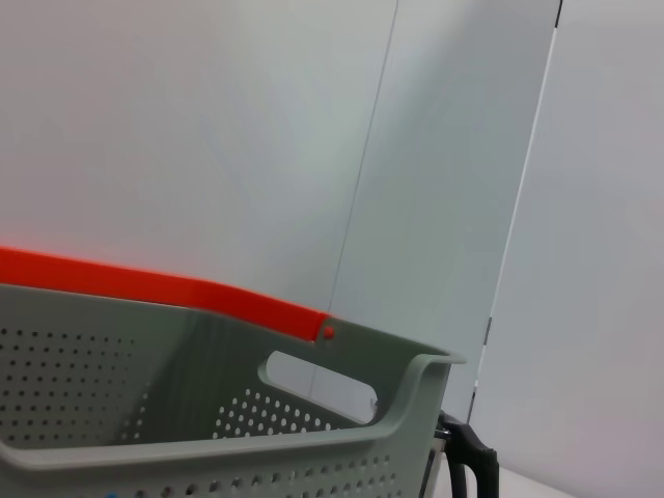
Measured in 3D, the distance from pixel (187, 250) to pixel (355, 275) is 22.8 centimetres.
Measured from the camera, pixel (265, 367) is 49.0 centimetres away.
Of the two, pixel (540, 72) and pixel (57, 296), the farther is pixel (540, 72).
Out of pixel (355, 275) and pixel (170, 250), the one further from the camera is pixel (355, 275).
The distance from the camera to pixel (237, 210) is 55.0 centimetres.
